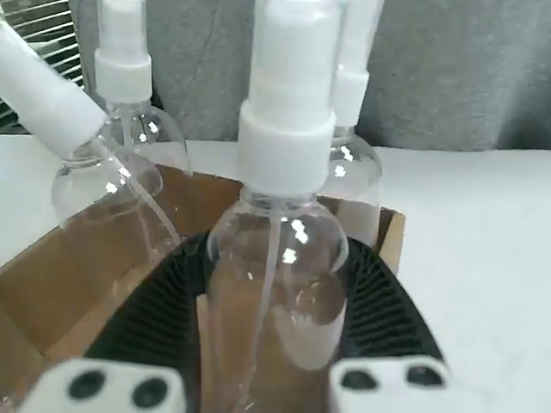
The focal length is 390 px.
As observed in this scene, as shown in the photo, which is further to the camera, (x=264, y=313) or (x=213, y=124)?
(x=213, y=124)

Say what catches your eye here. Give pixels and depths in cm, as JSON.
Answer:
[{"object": "capped bottle", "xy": [275, 232], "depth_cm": 10.9}]

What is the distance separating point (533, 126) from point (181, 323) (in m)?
0.32

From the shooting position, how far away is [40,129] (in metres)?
0.13

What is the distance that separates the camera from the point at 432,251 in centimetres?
24.5

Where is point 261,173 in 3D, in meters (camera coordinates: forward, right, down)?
(0.099, -0.006, -0.009)

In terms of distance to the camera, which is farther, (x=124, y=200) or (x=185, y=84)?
(x=185, y=84)

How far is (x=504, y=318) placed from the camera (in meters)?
0.20

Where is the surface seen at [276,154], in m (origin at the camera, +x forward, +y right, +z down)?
(0.095, -0.002, -0.013)

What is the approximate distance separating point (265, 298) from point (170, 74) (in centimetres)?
29.7

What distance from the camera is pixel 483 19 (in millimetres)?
260

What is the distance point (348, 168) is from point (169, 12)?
260mm

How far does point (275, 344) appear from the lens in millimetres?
122

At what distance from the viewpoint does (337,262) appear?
0.12m

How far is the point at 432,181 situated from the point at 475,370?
16.9 centimetres

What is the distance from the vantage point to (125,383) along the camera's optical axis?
0.244ft

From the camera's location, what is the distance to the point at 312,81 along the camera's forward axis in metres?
0.09
